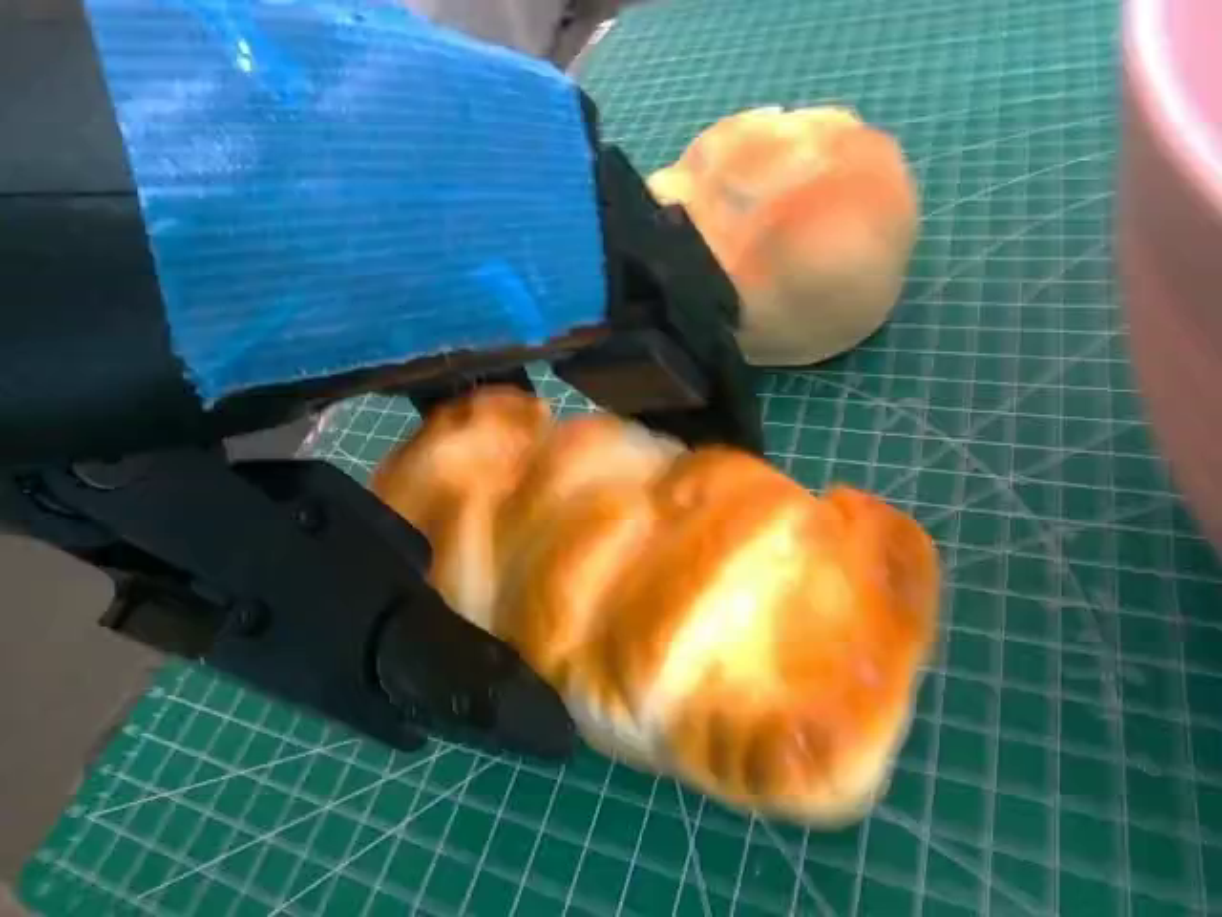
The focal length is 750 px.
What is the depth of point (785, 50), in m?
0.32
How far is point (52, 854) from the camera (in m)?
0.17
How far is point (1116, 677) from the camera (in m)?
0.14
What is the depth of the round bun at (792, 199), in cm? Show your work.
Physical size ≈ 6.7 cm
Endpoints: (741, 111), (870, 335)
Size in the image = √((870 - 741)² + (335 - 111)²) = 258 px
Depth = focal length · physical size / size in the image = 750 · 6.7 / 258 = 19.5 cm
